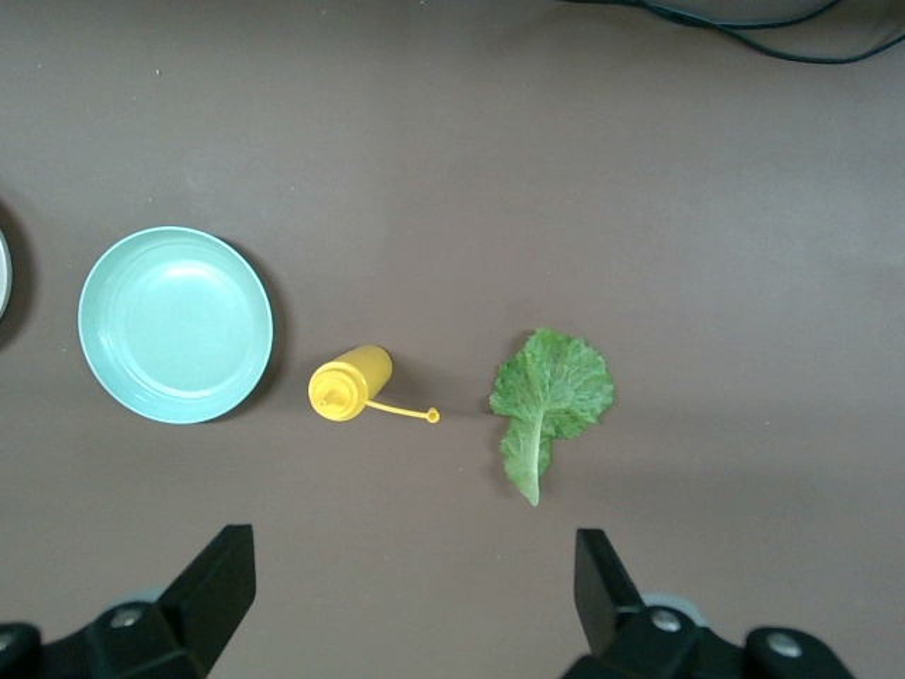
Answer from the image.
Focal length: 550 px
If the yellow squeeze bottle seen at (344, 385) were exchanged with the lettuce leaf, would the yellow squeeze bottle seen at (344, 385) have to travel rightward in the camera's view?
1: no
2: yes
2
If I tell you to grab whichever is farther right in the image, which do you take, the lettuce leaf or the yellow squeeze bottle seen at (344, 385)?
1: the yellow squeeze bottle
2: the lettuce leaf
2
